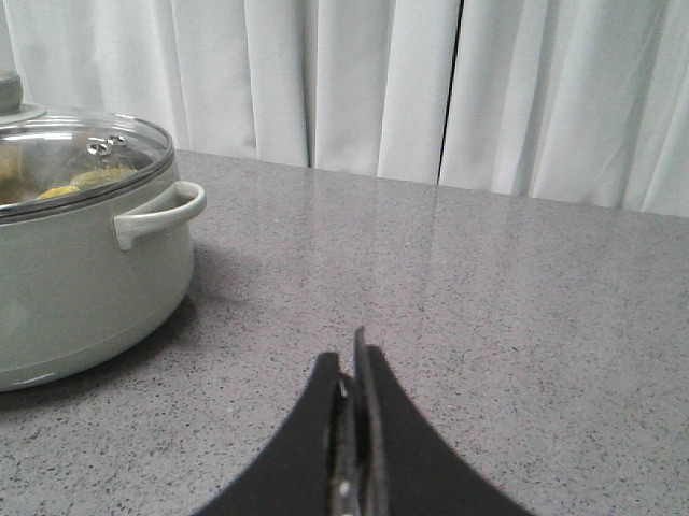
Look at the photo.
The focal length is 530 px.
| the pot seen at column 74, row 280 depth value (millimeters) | 334 |
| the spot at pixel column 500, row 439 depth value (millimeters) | 347 |
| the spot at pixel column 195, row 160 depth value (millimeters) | 821 |
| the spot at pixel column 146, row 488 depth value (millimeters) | 305 |
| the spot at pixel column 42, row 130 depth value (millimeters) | 483 |
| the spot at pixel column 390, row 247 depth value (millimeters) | 586 |
